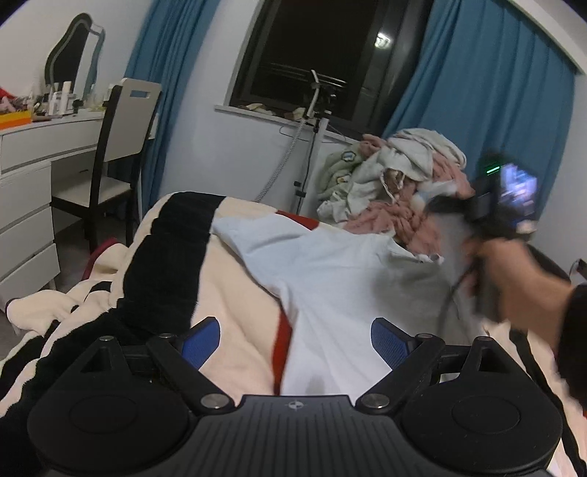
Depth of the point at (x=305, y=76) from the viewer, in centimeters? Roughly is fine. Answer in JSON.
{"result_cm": 151}

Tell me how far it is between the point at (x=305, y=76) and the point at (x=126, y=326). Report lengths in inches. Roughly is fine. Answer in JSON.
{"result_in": 71}

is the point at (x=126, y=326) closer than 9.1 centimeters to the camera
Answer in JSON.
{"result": false}

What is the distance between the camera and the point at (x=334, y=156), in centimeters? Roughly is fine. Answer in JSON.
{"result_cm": 141}

